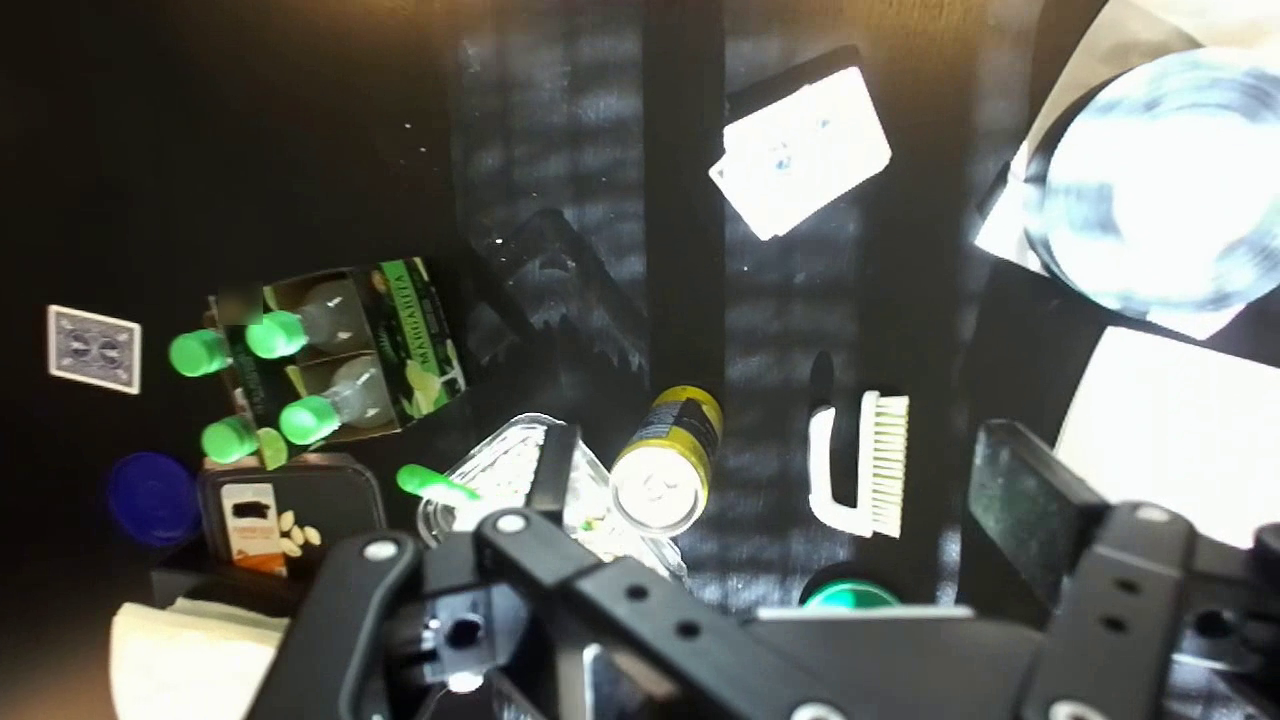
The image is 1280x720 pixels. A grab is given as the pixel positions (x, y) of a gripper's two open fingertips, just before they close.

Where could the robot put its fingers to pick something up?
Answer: [[794, 456], [912, 459]]

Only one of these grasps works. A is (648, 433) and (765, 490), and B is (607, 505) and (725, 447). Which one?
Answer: B

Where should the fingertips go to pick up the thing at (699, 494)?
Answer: [[606, 446], [722, 500]]

